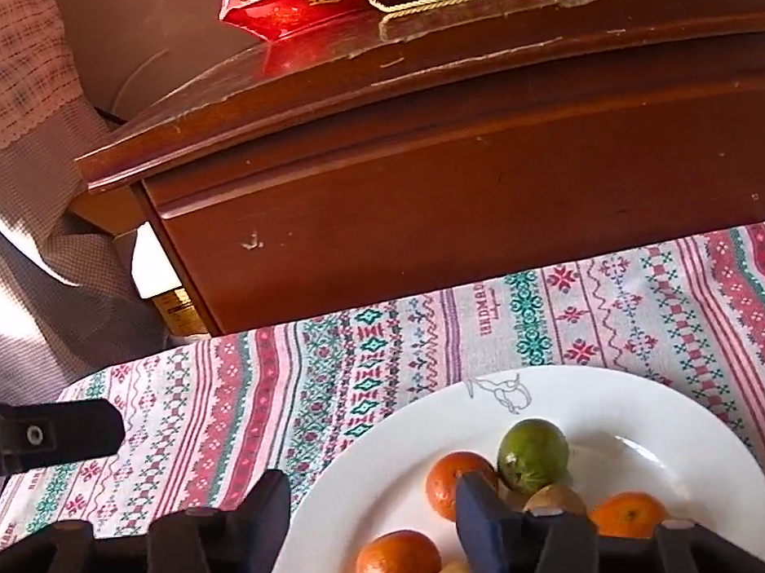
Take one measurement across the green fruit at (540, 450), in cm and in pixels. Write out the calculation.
Actual span: about 3.0 cm
Edges: (499, 472), (564, 438)
Apparent span = sqrt((564 - 499)^2 + (472 - 438)^2) = 73 px
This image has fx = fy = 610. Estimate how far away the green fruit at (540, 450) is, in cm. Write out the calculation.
Distance from the camera = focal length * actual span / apparent span = 610 * 3.0 / 73 = 25.1 cm
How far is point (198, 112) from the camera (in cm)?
31.6
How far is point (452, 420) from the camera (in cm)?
28.5
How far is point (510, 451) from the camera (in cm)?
23.7
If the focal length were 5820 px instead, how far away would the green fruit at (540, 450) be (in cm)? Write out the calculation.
Distance from the camera = focal length * actual span / apparent span = 5820 * 3.0 / 73 = 239.2 cm
